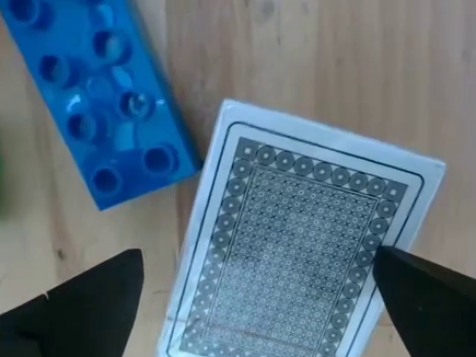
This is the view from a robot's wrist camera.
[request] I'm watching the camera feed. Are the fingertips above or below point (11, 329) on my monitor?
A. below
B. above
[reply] B. above
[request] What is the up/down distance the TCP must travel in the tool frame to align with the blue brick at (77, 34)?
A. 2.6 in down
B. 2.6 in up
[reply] B. 2.6 in up
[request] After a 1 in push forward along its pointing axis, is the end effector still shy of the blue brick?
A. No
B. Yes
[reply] A. No
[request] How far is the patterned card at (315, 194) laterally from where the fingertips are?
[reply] 0.6 in to the right
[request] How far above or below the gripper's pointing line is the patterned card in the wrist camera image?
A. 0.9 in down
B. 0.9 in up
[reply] B. 0.9 in up
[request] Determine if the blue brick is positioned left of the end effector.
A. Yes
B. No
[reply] A. Yes
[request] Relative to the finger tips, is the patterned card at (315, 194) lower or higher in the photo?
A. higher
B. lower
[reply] A. higher
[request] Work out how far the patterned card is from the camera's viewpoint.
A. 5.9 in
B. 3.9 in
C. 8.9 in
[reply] B. 3.9 in
